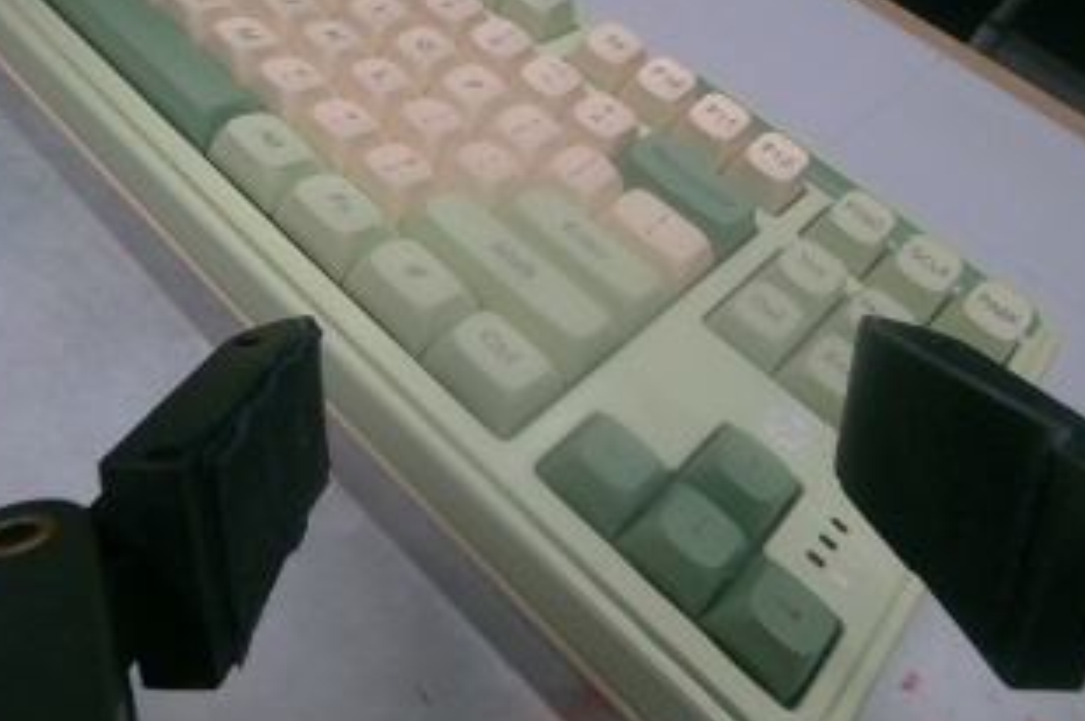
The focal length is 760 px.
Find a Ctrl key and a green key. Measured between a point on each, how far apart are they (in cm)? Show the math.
Ctrl key: pixel (484, 362), depth ≈ 14.2 cm
Green key: pixel (600, 470), depth ≈ 13.3 cm
Offset across the image ≈ 2.8 cm
Depth offset = 14.2 - 13.3 = 0.9 cm
Distance = √(offset across the image² + depth offset²) = √(2.8² + 0.9²) = 2.9 cm
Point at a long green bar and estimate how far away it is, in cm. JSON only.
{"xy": [176, 75], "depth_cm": 17.1}
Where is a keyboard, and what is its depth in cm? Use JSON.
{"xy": [439, 173], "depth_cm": 17.8}
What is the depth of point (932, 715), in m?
0.152
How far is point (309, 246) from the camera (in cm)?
15.7
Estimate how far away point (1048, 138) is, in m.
0.352
